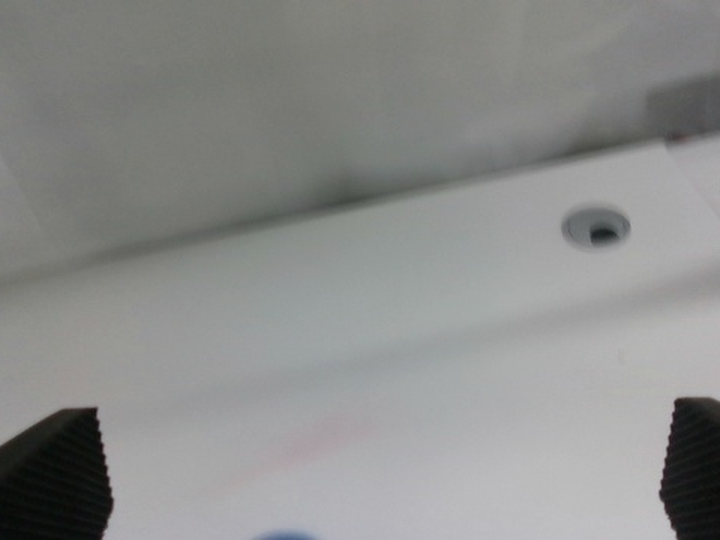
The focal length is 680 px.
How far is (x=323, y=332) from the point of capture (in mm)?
546

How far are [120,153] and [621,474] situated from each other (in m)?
0.47

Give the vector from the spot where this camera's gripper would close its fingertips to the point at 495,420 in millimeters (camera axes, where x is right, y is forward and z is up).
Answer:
(84, 332, -67)

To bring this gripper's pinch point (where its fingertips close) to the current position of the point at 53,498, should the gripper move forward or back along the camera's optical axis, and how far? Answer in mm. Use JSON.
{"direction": "back", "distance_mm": 18}

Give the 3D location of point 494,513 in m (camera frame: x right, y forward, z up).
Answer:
(0.079, 0.403, -0.144)

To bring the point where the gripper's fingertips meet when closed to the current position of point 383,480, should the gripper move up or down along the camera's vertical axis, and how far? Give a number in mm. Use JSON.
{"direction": "down", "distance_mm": 102}

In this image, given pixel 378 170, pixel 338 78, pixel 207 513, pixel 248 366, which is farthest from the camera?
pixel 378 170

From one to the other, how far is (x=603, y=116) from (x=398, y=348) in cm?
34.1

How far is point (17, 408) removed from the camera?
54.7 cm

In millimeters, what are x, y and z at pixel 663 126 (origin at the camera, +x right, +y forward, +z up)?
(311, 700, 147)

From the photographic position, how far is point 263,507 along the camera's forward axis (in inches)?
17.20

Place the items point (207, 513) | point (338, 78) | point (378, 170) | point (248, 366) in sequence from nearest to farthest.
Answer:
1. point (207, 513)
2. point (248, 366)
3. point (338, 78)
4. point (378, 170)

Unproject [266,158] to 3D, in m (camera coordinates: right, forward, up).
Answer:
(-0.087, 0.632, 0.104)

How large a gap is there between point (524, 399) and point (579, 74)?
34.0 centimetres

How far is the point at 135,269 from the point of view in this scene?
0.65 m

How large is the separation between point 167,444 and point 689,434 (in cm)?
43.6

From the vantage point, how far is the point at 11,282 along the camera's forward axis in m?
0.66

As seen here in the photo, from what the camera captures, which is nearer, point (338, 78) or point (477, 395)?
point (477, 395)

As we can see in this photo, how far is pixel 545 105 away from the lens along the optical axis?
2.151ft

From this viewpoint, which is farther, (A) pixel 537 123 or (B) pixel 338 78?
(A) pixel 537 123

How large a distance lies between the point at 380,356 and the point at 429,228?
156 mm

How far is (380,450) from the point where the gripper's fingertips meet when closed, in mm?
344

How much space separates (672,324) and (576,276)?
0.266ft

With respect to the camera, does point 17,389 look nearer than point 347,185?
Yes

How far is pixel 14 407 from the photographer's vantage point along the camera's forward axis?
1.801ft

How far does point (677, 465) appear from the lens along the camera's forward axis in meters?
0.12

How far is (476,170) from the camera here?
68.8 cm
